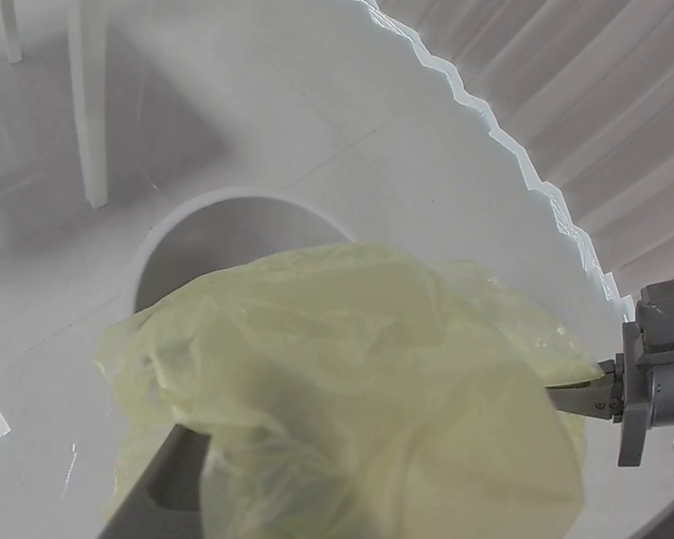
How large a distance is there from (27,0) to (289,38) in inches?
26.81

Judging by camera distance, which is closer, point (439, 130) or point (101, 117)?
point (101, 117)

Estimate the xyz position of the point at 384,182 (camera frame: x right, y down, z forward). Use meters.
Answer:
(0.107, -0.183, 0.756)

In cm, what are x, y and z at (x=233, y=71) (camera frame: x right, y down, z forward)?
(-20.7, -42.4, 64.6)

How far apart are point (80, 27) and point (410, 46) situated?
1258mm

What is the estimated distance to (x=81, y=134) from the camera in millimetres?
287

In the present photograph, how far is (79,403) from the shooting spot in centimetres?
34.5

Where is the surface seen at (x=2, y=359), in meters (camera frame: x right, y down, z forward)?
(-0.390, 0.138, 0.300)

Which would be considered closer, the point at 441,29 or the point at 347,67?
the point at 347,67

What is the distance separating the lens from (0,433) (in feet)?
0.912

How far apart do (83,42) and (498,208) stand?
1030 mm

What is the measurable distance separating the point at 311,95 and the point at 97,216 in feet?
1.812

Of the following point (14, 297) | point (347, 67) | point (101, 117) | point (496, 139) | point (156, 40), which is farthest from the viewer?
point (496, 139)

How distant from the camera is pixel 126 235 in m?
0.433

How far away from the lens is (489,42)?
1031 millimetres

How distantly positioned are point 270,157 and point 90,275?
38.1 cm

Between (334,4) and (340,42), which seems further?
(334,4)

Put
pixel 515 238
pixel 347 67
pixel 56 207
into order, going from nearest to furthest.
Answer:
pixel 56 207
pixel 347 67
pixel 515 238

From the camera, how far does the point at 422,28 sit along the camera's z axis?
1115 mm

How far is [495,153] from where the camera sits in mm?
1117

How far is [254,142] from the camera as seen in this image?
0.610 m

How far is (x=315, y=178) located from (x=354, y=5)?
90.4 centimetres

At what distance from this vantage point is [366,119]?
813 mm
